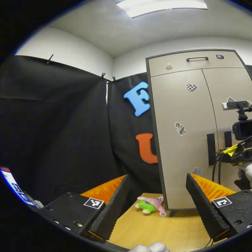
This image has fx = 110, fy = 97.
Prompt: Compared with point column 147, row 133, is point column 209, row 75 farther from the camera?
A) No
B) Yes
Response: A

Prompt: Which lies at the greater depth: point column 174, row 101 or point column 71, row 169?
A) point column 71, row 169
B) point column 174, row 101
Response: A

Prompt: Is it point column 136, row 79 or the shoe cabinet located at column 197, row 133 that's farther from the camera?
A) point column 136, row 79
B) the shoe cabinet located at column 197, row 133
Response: A

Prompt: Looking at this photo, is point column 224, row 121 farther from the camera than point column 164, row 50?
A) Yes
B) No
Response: B

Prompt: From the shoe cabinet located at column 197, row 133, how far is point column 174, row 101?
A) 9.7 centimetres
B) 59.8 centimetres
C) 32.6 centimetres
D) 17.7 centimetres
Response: D

